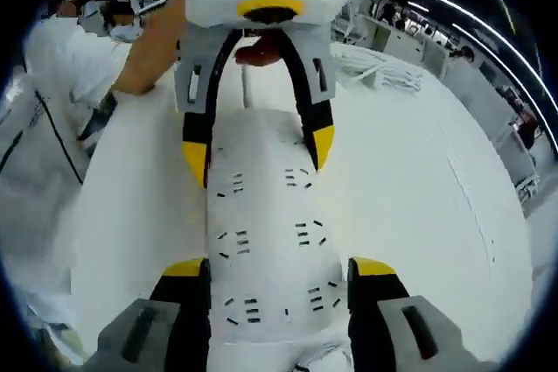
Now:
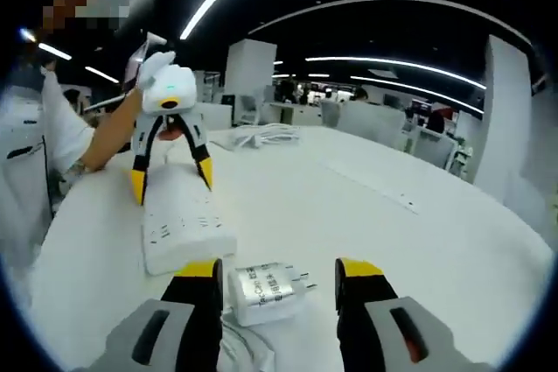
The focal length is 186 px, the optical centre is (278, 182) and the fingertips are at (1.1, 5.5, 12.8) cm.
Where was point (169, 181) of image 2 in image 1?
[251, 147]
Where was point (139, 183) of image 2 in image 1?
[198, 158]
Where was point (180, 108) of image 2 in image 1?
[295, 23]
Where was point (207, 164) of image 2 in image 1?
[326, 136]
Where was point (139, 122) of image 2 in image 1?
[186, 44]
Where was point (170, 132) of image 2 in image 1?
[260, 53]
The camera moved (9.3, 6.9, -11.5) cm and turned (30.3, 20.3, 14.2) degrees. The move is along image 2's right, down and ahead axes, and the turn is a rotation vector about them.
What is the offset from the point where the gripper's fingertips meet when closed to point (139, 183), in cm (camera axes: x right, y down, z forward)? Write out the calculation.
Match in image 1: (198, 158)
Lens distortion: noticeable, but triangulation still works here
With the camera's turn undone = (198, 158) rotated by (-30.3, -20.3, -14.2) degrees = (91, 311)
Shift in y = 311 - 183 = 128 px
Pixels from centre = 311 - 182 = 129 px
Depth = (focal length * move down - pixels from centre * move ahead) / shift = (186 * 6.9 - 129 * (-11.5)) / 128 = (1283.4 - (-1483.5)) / 128 = 2766.9 / 128 = 21.6 cm
Right of the camera: about -20.3 cm
Down from the camera: about 0.2 cm
From the fingertips = (right, down, depth) - fingertips = (-20.3, 0.2, 21.6) - (1.1, 5.5, 12.8) = (-21.4, -5.3, 8.8) cm
Between the fingers? no
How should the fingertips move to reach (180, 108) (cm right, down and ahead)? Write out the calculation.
Match in image 1: (295, 23)
Lens distortion: noticeable, but triangulation still works here
With the camera's turn undone = (295, 23) rotated by (-30.3, -20.3, -14.2) degrees = (209, 152)
Shift in y = 152 - 108 = 44 px
Pixels from centre = 152 - 182 = -30 px
Depth = (focal length * move down - pixels from centre * move ahead) / shift = (186 * 6.9 - (-30) * (-11.5)) / 44 = (1283.4 - 345) / 44 = 938.4 / 44 = 21.3 cm
Right of the camera: about -13.3 cm
Down from the camera: about -9.9 cm
From the fingertips = (right, down, depth) - fingertips = (-13.3, -9.9, 21.3) - (1.1, 5.5, 12.8) = (-14.4, -15.4, 8.5) cm
Between the fingers? no
